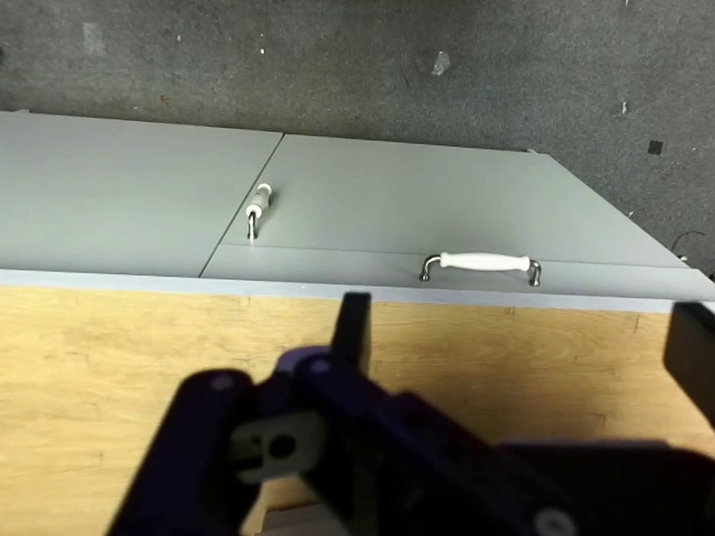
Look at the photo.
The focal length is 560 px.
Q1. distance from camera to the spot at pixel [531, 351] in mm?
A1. Roughly 512 mm

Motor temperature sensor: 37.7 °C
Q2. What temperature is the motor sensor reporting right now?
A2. The motor temperature sensor reads 37.7 °C.

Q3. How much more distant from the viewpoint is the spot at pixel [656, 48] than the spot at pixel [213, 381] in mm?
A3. Roughly 1099 mm

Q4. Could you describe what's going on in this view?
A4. The camera looks down past dark gripper parts at grey panels fitted with two pulls that have pale grips and metal ends. A light wood-grain surface fills much of the lower half, and a dark, speckled floor with a few scraps on it runs along the top.

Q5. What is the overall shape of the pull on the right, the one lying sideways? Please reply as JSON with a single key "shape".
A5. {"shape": "elongated bar with curved ends"}

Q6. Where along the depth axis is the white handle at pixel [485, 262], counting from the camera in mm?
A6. Roughly 578 mm

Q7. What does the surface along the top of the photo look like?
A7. Dark grey, speckled, carpet-like flooring

